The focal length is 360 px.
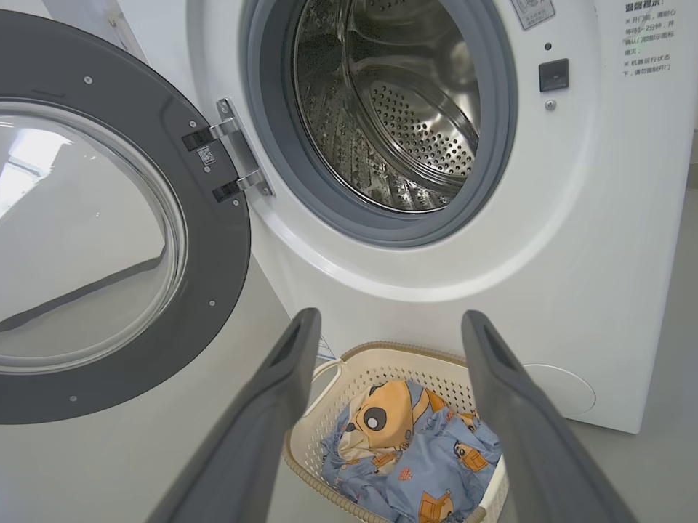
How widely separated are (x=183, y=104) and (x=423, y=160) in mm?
435

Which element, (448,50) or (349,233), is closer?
(349,233)

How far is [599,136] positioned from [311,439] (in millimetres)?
487

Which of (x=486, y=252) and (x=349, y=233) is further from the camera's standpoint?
(x=349, y=233)

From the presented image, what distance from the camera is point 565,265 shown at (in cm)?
33.7

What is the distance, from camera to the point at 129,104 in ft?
1.350

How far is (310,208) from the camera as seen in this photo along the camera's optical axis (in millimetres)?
513

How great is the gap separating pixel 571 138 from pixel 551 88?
44 millimetres

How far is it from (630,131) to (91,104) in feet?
1.672

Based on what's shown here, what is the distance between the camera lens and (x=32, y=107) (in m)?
0.378

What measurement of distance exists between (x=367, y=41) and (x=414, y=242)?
1.304 feet

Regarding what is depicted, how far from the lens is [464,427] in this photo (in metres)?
0.452

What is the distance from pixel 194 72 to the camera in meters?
0.458

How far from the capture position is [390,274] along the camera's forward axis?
511mm

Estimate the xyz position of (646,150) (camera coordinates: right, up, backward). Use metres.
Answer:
(0.222, 0.083, -0.247)

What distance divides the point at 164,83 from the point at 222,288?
0.267 meters

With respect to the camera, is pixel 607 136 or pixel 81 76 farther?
pixel 81 76

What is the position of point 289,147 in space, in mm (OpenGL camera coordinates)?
(-79, 154, -491)

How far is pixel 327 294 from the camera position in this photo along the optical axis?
59.9 cm

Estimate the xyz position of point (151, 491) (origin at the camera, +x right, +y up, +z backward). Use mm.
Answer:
(-344, -401, -640)

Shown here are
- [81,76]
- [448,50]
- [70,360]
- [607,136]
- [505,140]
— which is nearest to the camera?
[607,136]

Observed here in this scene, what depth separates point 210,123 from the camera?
0.491m

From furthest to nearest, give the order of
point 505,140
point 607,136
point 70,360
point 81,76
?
point 70,360
point 81,76
point 505,140
point 607,136
